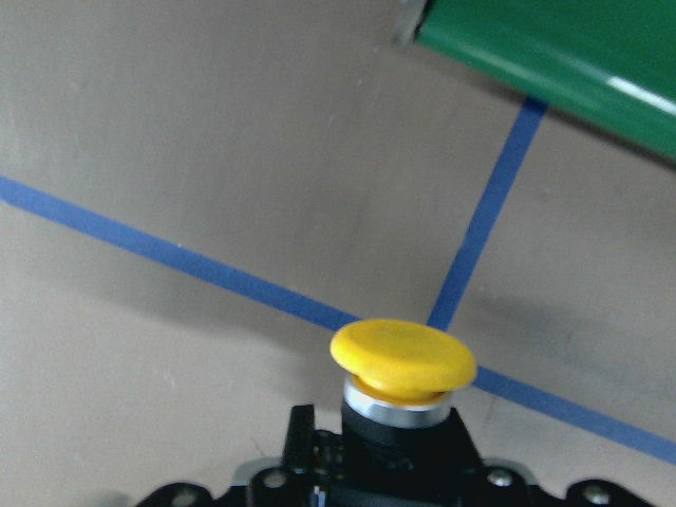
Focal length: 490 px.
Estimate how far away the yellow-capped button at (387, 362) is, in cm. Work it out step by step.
Physical size ≈ 4.0 cm
Endpoints: (337, 362), (474, 362)
Apparent size = 474 - 337 = 137 px
Depth = focal length * physical size / apparent size = 490 * 4.0 / 137 = 14.3 cm
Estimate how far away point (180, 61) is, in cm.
19.8
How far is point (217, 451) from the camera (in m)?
0.22
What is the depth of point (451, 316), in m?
0.22
